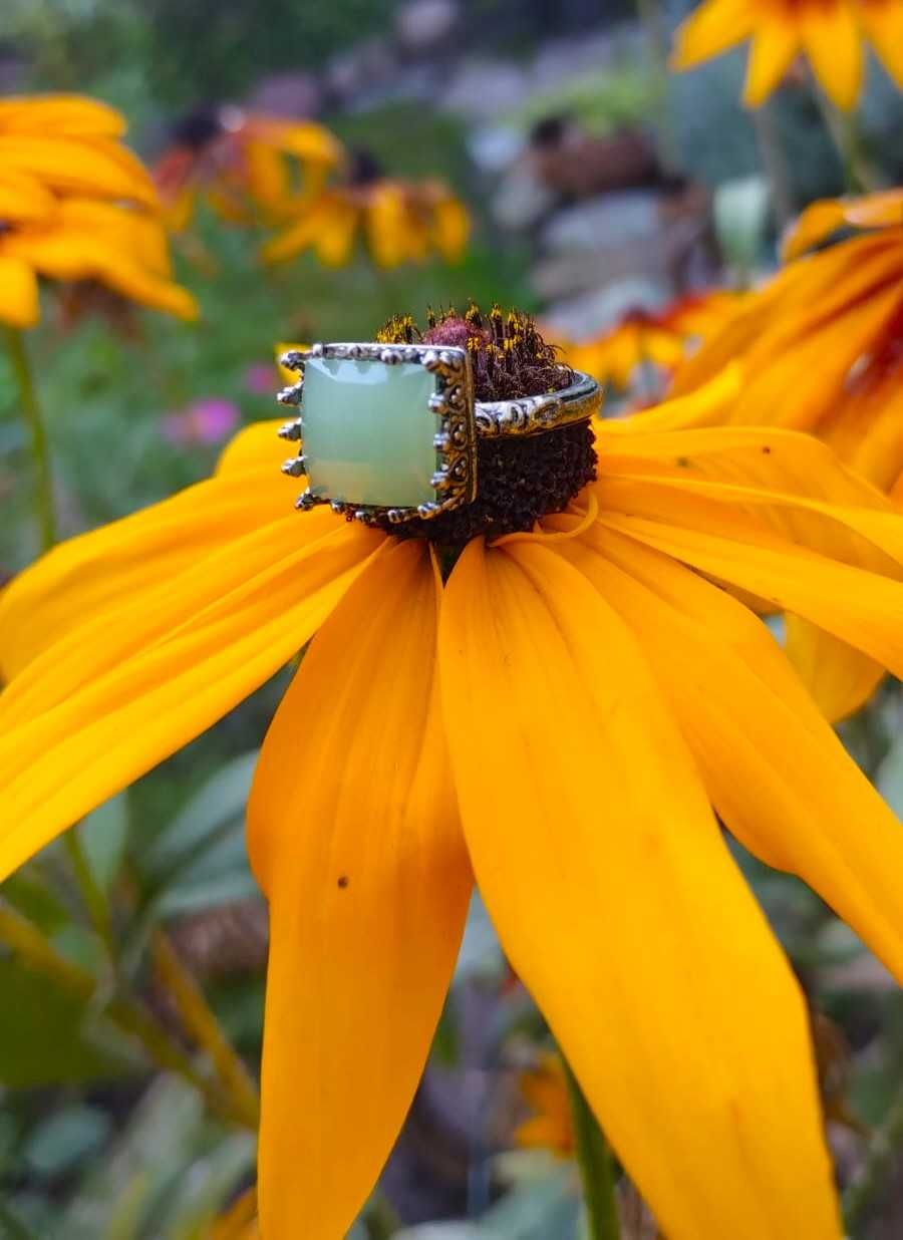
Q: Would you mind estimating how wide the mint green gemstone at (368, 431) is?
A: 1.2 centimeters wide.
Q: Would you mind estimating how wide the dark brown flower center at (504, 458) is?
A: 2.0 centimeters wide.
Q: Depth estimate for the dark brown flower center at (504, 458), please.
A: I'd say 15.7 centimeters.
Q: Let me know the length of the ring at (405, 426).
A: It measures roughly 2.5 centimeters.
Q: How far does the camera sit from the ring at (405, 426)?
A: 15.1 centimeters.
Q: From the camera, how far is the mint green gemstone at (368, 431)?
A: Looks like 15.2 centimeters.
